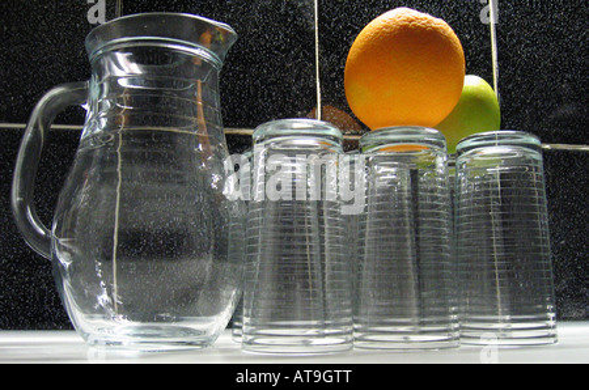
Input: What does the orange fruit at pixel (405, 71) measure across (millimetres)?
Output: I'd say 80 millimeters.
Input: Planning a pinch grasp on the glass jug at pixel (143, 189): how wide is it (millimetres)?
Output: 130 millimeters or so.
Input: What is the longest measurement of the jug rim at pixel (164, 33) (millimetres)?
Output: I make the jug rim at pixel (164, 33) about 86 millimeters.
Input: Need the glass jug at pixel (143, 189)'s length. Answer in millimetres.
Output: close to 191 millimeters
